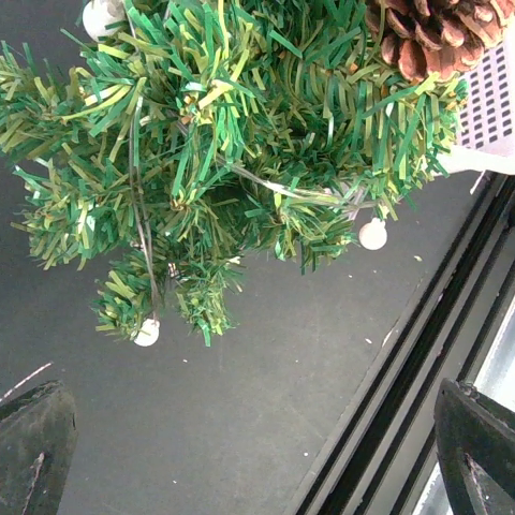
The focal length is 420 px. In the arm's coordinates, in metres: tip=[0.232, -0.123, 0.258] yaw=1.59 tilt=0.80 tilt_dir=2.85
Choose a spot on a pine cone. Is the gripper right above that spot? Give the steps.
Pine cone: pixel (443, 37)
Going straight down, the gripper lands at: (162, 396)
Gap right in the image ≈ 0.039 m
Gap up in the image ≈ 0.089 m
Image right, in the arm's axes = (cos(yaw), sin(yaw)) = (cos(1.59), sin(1.59)) = (-0.019, 1.000)
Image up, in the arm's axes = (-sin(yaw), cos(yaw)) = (-1.000, -0.019)
Move = gap right × image right + gap up × image up = 0.039 × (-0.019, 1.000) + 0.089 × (-1.000, -0.019) = (-0.090, 0.037) m
New position = tip + move = (0.232, -0.123) + (-0.090, 0.037) = (0.142, -0.086) m
Distance to move = √((-0.090)² + 0.037²) = 0.097 m
Lined up (within 0.02 m)? 0.097 ≥ 0.02, so no
